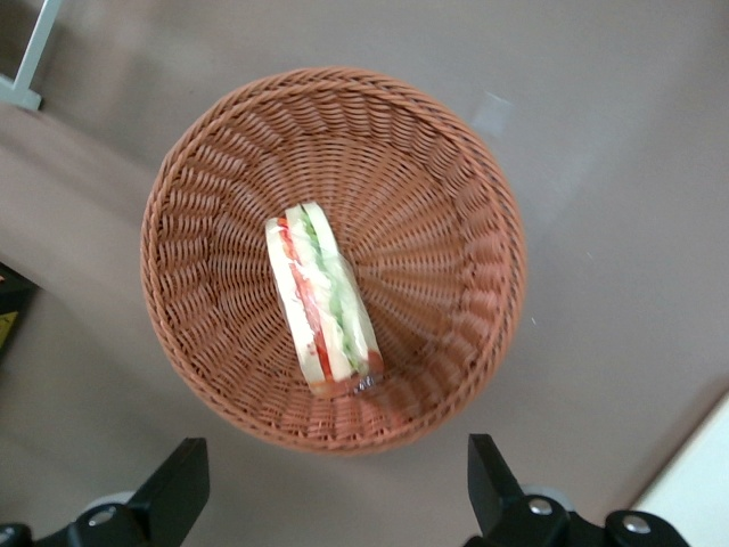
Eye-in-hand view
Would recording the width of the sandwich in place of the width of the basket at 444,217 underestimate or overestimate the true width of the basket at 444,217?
underestimate
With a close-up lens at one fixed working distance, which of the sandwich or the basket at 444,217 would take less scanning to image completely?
the sandwich
